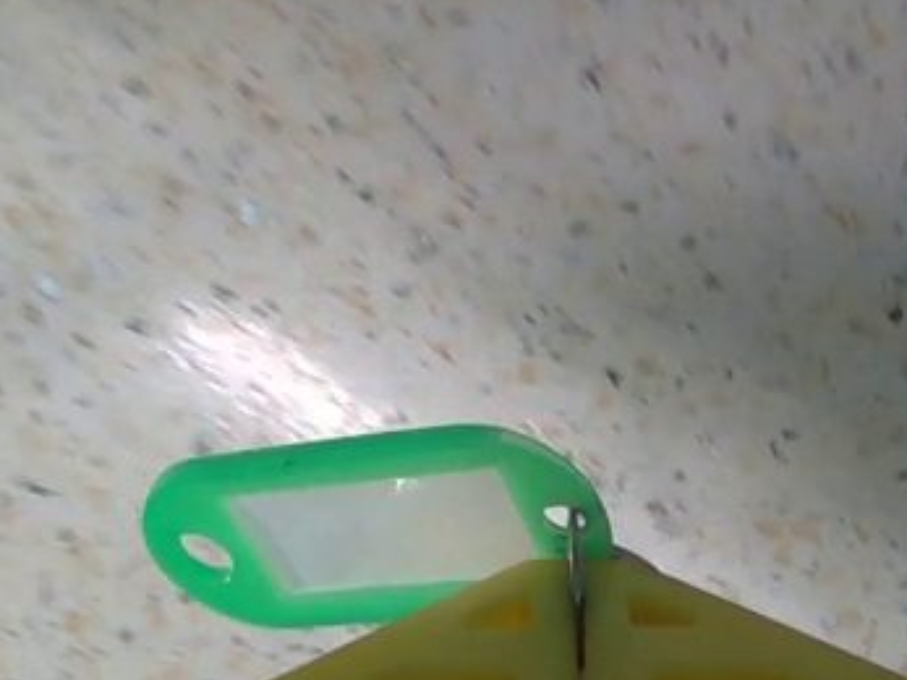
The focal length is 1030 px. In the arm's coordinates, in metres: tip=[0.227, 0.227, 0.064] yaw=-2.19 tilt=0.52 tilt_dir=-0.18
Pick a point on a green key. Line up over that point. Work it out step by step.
Green key: pixel (369, 529)
Spot straight below the gripper: (673, 478)
Offset right in the image ≈ -0.021 m
Offset up in the image ≈ 0.006 m (measured parallel to the ground, though from here the point appears below the landing spot)
Image right, in the arm's axes = (cos(yaw), sin(yaw)) = (cos(-2.19), sin(-2.19)) = (-0.580, -0.814)
Image up, in the arm's axes = (-sin(yaw), cos(yaw)) = (0.814, -0.580)
Move = offset right × image right + offset up × image up = -0.021 × (-0.580, -0.814) + 0.006 × (0.814, -0.580) = (0.017, 0.014) m
New position = tip + move = (0.227, 0.227) + (0.017, 0.014) = (0.244, 0.241) m
Distance to move = √(0.017² + 0.014²) = 0.022 m
Lined up before the move (within 0.02 m)? 0.022 ≥ 0.02, so no
